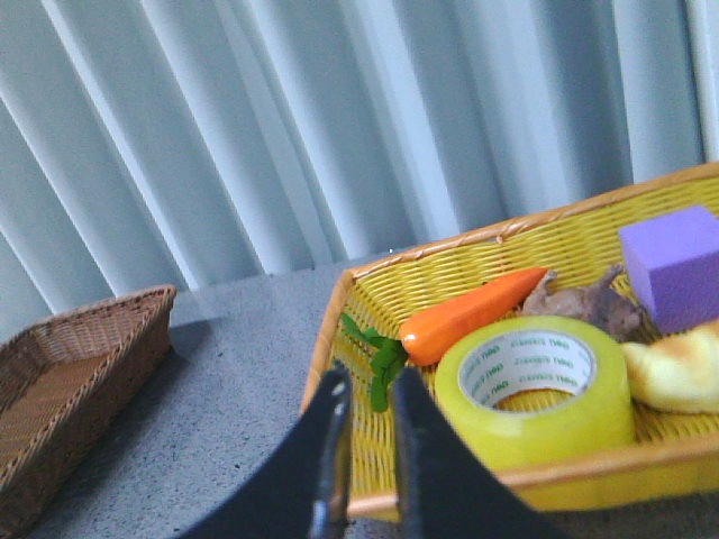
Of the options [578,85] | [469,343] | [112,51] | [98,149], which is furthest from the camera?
[98,149]

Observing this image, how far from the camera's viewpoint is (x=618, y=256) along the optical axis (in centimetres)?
46.4

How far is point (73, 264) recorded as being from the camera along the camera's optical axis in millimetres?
885

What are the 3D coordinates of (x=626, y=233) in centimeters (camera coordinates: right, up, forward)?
(19.4, 1.8, 40.9)

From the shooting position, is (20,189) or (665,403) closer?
(665,403)

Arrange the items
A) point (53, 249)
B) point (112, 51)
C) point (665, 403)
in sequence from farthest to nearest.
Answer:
point (53, 249)
point (112, 51)
point (665, 403)

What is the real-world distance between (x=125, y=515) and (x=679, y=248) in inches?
17.58

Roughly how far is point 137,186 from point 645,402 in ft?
2.303

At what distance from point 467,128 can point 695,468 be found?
485 millimetres

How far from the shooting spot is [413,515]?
65mm

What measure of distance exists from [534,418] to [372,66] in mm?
486

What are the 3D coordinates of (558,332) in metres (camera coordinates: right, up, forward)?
(0.125, -0.048, 0.355)

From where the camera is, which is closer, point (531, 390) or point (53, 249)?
point (531, 390)

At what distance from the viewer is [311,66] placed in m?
0.654

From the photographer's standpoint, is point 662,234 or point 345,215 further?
point 345,215

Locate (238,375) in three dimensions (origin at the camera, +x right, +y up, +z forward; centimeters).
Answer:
(-12.7, -11.9, 55.9)

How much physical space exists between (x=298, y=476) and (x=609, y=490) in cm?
24.6

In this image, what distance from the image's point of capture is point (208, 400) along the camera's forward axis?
0.535 metres

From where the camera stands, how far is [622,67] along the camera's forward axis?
55.3 centimetres

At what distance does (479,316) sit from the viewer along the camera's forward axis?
1.451ft

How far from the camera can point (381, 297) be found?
52.0cm

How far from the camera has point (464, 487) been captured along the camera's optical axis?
0.070 metres

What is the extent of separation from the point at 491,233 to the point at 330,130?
284 millimetres
